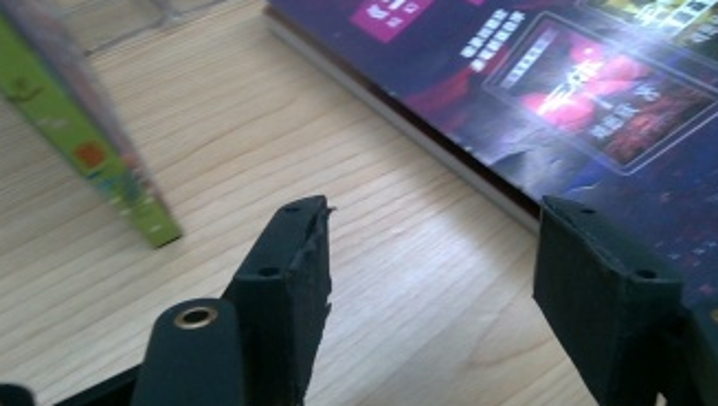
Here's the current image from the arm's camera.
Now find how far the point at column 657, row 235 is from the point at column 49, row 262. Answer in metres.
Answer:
0.181
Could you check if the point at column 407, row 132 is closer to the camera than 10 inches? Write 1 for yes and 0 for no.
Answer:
1
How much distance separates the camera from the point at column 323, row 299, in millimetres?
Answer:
92
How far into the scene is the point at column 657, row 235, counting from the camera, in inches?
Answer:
4.7
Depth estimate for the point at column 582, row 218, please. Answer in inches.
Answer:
3.3
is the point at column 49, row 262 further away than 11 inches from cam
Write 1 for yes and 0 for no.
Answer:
0
